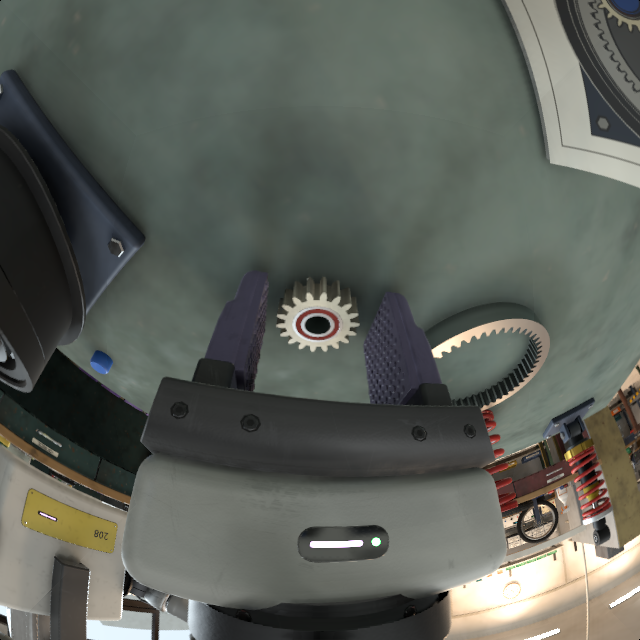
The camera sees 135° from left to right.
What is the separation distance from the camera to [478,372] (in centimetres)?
18.1

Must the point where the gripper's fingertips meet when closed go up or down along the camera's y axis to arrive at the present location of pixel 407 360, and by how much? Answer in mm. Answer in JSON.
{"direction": "down", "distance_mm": 18}

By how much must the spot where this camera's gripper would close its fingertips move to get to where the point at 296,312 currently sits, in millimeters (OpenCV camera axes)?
(-11, 0, -8)

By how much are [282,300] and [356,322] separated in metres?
0.037

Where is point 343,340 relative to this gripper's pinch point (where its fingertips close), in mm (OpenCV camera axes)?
(11, 14, 5)

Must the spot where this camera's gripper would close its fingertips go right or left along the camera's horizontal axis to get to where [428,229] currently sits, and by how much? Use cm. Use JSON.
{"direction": "right", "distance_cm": 4.6}

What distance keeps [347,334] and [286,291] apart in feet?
0.119

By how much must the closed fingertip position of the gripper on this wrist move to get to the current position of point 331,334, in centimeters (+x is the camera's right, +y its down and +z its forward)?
(0.5, 1.1, 0.2)

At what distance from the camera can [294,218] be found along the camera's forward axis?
0.341 feet

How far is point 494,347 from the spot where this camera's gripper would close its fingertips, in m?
0.125

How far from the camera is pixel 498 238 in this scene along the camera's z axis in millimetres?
106

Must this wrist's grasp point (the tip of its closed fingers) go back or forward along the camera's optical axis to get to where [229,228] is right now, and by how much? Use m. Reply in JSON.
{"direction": "back", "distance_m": 0.025}

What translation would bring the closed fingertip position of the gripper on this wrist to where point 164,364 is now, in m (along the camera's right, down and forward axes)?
(-0.114, 0.036, 0.044)

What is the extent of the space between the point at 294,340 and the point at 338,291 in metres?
0.035

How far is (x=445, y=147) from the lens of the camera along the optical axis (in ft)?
0.264

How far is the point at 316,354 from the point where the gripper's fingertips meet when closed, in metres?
0.040

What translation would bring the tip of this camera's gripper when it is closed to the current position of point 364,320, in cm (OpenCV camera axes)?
(2.3, 0.4, 1.2)

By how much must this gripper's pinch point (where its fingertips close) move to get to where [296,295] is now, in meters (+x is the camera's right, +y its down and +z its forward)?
(-0.011, -0.007, -0.013)

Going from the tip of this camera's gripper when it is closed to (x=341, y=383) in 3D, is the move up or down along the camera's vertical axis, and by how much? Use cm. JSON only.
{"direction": "down", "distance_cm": 4.8}

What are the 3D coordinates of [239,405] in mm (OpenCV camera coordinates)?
(-19, 21, 62)
